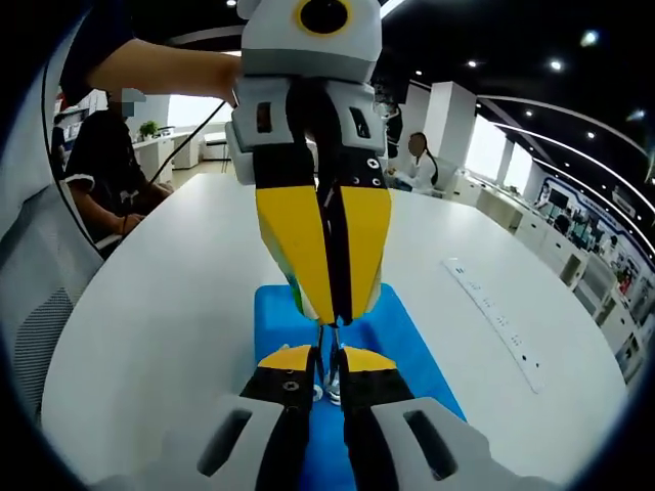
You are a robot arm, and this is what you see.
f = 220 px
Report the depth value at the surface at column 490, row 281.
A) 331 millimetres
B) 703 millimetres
A)
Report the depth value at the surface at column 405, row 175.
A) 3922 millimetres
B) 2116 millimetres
B)
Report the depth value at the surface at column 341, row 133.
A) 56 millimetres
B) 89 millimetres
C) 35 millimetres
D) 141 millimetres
B)
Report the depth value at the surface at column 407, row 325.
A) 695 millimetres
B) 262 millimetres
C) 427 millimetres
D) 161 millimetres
D)
